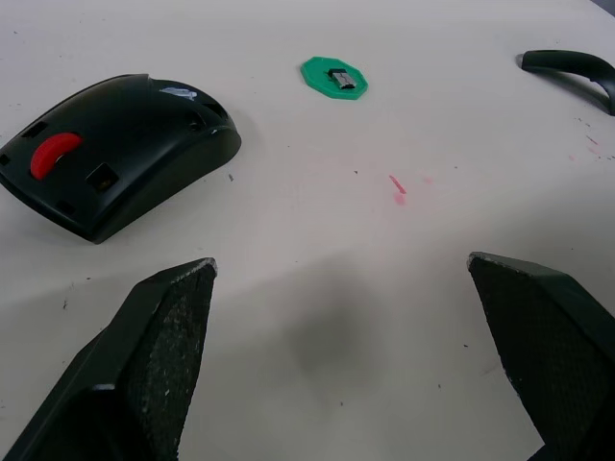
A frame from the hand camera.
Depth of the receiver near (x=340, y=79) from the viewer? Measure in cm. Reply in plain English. Measured from the camera, the receiver near (x=340, y=79) is 24.7 centimeters away.
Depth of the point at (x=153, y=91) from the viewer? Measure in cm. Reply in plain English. Measured from the camera, the point at (x=153, y=91) is 16.3 centimeters away.
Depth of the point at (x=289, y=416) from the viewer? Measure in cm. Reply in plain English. Measured from the camera, the point at (x=289, y=416) is 11.8 centimeters away.
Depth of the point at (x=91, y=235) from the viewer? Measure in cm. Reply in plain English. Measured from the camera, the point at (x=91, y=235) is 13.3 centimeters away.
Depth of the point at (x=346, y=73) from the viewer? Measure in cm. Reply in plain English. Measured from the camera, the point at (x=346, y=73) is 25.6 centimeters away.
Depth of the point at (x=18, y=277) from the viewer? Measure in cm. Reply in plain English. Measured from the camera, the point at (x=18, y=277) is 12.2 centimeters away.
